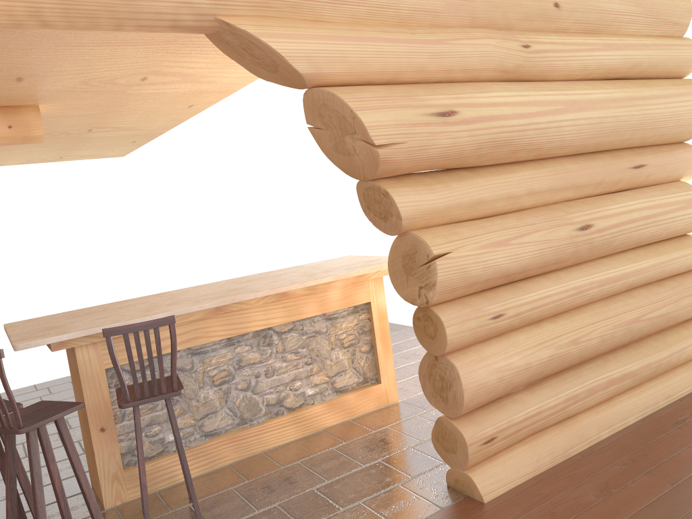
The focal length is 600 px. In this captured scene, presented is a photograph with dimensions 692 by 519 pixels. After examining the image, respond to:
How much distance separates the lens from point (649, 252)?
4.61m

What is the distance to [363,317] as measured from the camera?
523 centimetres

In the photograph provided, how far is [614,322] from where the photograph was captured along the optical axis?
4.24 m

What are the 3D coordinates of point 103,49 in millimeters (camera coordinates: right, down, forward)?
(-1591, -1374, 3925)

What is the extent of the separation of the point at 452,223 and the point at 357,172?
72 cm

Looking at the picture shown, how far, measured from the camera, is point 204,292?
16.0 feet

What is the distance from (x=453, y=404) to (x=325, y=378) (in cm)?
166

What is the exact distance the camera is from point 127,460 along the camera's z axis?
4.19 m

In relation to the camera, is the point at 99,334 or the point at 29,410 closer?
the point at 29,410

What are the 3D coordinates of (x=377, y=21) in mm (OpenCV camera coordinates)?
(171, -1297, 3263)

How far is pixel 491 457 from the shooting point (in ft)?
12.3

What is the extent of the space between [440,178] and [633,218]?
1698 millimetres

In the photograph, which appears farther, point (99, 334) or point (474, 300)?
point (99, 334)

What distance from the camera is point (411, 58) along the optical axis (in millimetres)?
3335

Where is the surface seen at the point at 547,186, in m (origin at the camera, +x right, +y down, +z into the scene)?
(1.35, -0.49, 4.01)

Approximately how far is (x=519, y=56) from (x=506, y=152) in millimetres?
620

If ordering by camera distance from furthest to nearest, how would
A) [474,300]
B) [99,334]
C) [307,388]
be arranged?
[307,388] > [99,334] > [474,300]

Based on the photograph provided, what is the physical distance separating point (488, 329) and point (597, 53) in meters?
2.14

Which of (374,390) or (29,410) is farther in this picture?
(374,390)

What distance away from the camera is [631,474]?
11.8 ft

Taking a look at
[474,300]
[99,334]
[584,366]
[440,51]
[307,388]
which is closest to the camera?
[440,51]

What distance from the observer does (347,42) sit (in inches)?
122

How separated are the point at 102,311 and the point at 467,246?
9.37 feet
